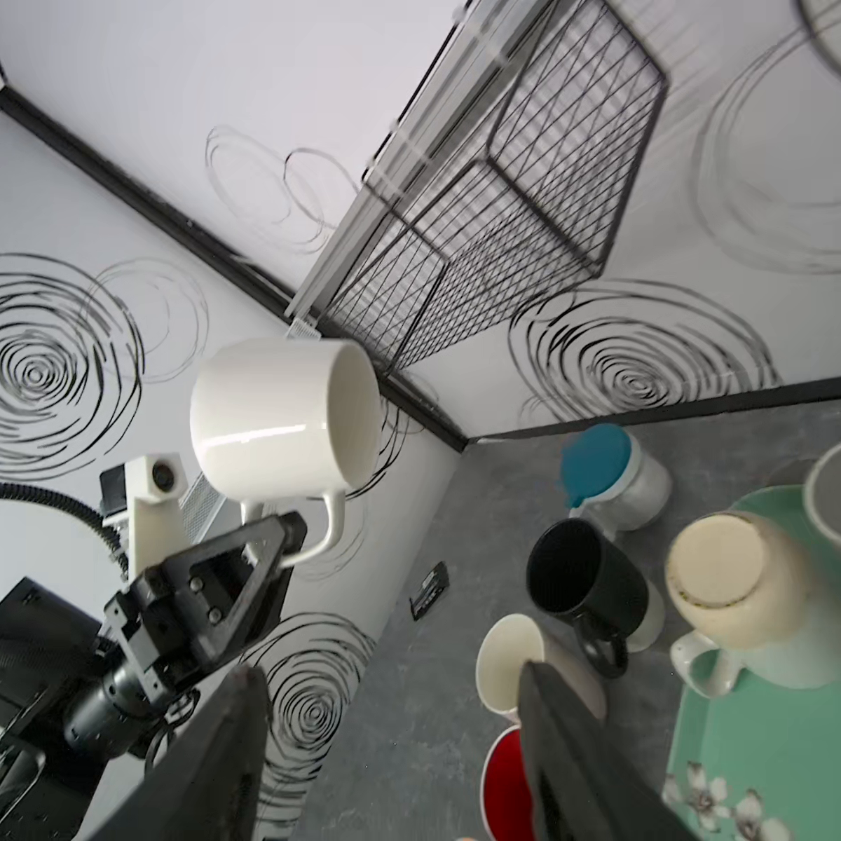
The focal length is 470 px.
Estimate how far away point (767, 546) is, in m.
0.300
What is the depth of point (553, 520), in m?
0.622
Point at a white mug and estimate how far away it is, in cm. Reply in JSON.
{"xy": [279, 429], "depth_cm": 24.8}
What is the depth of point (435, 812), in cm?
52.6
